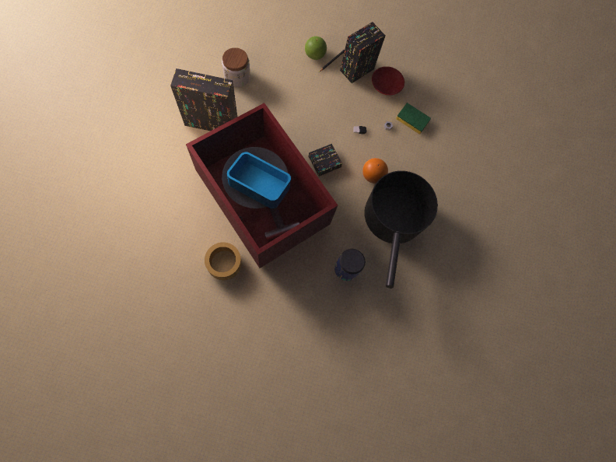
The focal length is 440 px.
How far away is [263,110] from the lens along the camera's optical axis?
4.295 feet

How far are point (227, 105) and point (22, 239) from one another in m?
0.717

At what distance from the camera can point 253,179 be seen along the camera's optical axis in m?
1.279

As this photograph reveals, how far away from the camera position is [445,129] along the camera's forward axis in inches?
59.81

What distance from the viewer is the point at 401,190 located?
1434 mm

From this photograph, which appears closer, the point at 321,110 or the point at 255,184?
the point at 255,184

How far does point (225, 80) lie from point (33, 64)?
0.722m

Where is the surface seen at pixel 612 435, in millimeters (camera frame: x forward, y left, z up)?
(1262, -872, -584)

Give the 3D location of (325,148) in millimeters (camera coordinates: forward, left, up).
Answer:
(1429, -57, 268)

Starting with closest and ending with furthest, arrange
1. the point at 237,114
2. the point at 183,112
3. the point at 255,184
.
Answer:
the point at 255,184, the point at 183,112, the point at 237,114

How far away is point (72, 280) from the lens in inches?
50.10

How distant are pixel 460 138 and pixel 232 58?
806 millimetres

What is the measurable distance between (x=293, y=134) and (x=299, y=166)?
21.7 centimetres

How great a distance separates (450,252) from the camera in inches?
54.64

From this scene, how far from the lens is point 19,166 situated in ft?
4.467

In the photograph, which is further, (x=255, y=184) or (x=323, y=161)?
(x=323, y=161)

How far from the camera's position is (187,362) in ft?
4.039

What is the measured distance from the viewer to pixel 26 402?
3.840 ft

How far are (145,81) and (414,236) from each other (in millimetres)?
1020

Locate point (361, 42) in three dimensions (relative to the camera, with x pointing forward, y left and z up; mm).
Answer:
(1393, -168, 595)

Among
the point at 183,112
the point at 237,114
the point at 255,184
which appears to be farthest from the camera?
the point at 237,114

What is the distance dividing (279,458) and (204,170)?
0.803 meters
